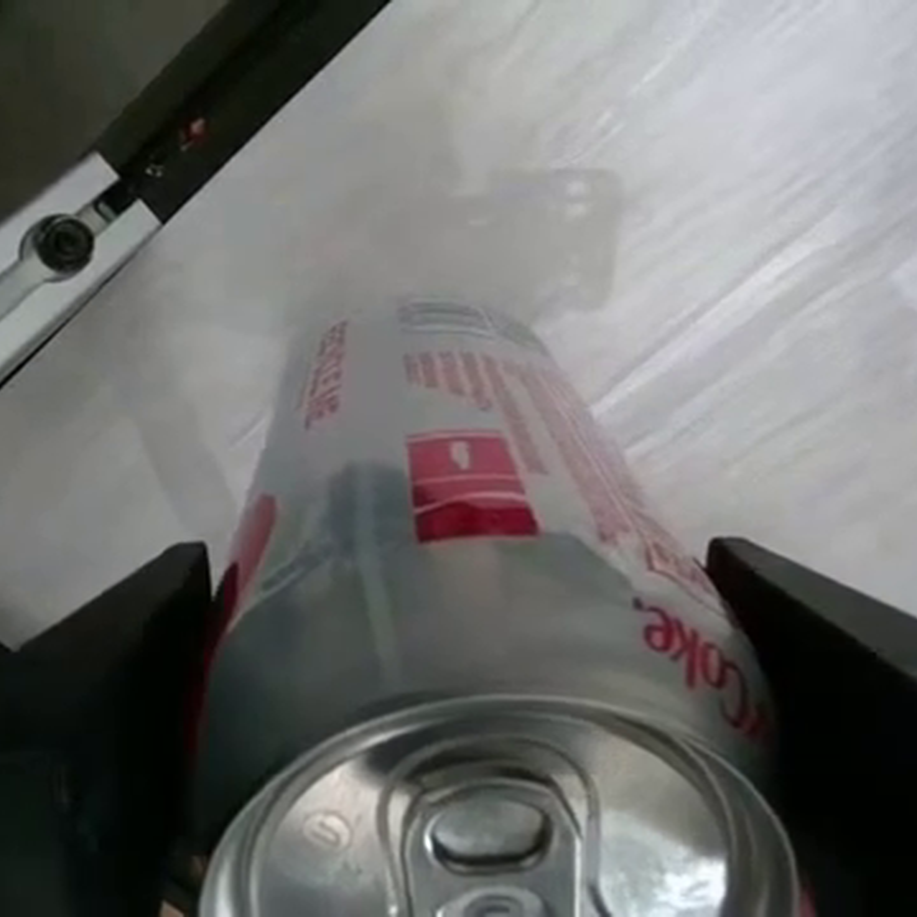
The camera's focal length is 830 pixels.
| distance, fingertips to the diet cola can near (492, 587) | 3 centimetres |
